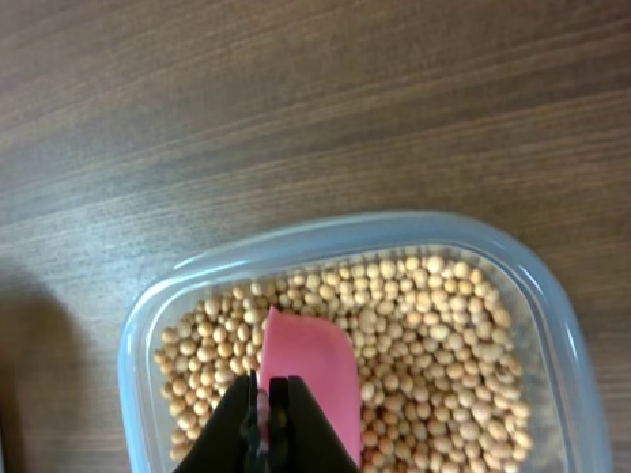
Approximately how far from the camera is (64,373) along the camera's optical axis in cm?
26.5

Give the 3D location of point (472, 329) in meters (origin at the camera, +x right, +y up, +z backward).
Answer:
(0.059, -0.036, -0.175)

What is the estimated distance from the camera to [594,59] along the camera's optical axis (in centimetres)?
19.6

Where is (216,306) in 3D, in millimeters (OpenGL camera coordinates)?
(-39, -28, -171)

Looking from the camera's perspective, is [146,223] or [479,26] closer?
[479,26]

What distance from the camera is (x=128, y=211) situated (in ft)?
0.839

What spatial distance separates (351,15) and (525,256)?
154mm

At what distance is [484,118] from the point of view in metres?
0.207

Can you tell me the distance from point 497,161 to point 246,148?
12.3 cm

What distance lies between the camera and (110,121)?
26.1 centimetres

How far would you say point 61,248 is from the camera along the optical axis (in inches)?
10.57

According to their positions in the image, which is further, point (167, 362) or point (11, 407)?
point (11, 407)

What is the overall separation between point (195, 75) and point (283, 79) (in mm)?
55

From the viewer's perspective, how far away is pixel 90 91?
0.266 metres

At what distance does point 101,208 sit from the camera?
0.261 meters

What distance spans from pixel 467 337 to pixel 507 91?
11.1cm

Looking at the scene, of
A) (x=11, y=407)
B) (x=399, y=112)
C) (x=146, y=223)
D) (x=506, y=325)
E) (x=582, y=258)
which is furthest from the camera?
(x=11, y=407)

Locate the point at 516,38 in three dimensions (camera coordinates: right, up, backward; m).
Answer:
(0.088, 0.088, -0.204)

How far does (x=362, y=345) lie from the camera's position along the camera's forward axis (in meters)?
0.195

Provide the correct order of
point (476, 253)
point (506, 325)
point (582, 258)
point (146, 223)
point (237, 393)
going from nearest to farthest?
1. point (237, 393)
2. point (476, 253)
3. point (506, 325)
4. point (582, 258)
5. point (146, 223)

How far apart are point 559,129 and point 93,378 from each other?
0.282 meters

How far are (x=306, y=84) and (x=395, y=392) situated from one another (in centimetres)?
15.4

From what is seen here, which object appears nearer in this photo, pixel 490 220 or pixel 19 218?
pixel 490 220
